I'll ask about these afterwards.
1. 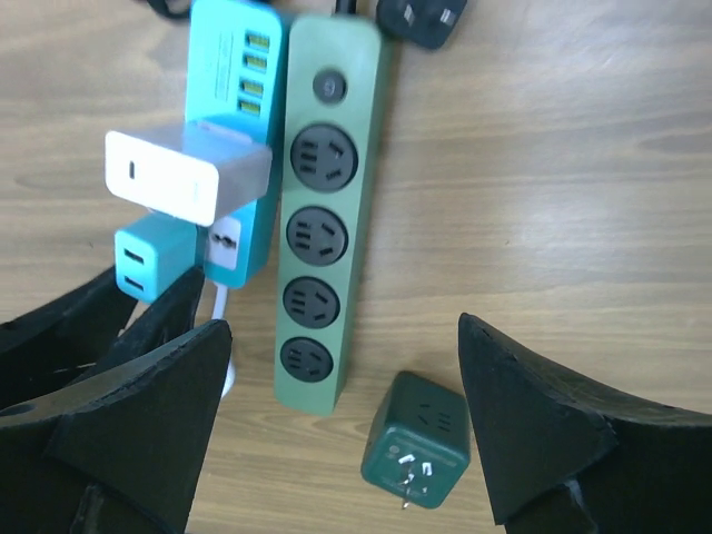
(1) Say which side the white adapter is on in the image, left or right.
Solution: left
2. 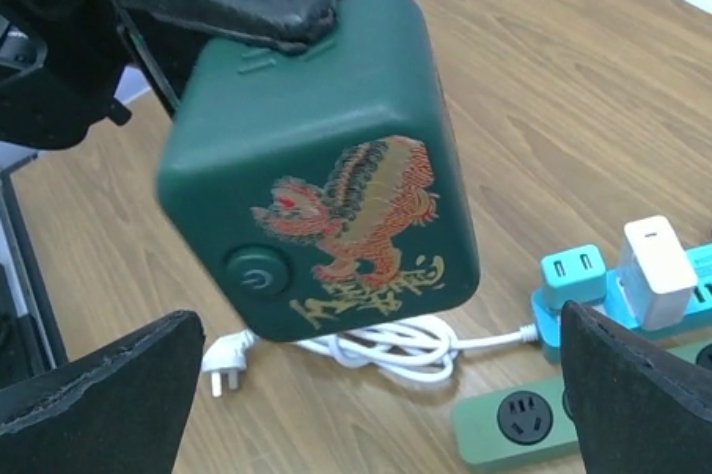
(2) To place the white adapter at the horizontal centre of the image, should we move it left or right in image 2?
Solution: left
